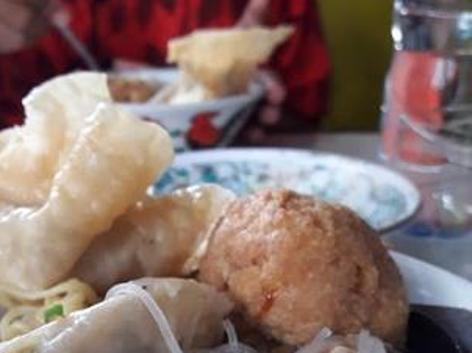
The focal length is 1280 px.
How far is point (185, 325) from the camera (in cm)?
61.1
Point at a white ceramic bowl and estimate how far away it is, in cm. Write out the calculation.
Location: (196, 113)
Edge pixels: (122, 103), (246, 121)
Size in pixels = √((246 − 122)² + (121 − 103)²) = 125 px
Actual size ≈ 9.7 cm
Depth = focal length × actual size / size in pixels = 1280 × 9.7 / 125 = 99.3 cm
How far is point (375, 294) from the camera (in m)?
0.62
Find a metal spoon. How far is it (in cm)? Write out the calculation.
Location: (77, 46)
Edge pixels: (55, 21), (97, 69)
Size in pixels = √((97 − 55)² + (69 − 21)²) = 64 px
Actual size ≈ 6.4 cm
Depth = focal length × actual size / size in pixels = 1280 × 6.4 / 64 = 128.0 cm
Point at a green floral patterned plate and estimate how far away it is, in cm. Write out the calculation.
Location: (302, 177)
Edge pixels: (177, 161), (418, 196)
Size in pixels = √((418 − 177)² + (196 − 161)²) = 244 px
Actual size ≈ 17.2 cm
Depth = focal length × actual size / size in pixels = 1280 × 17.2 / 244 = 90.2 cm
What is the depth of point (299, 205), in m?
0.64
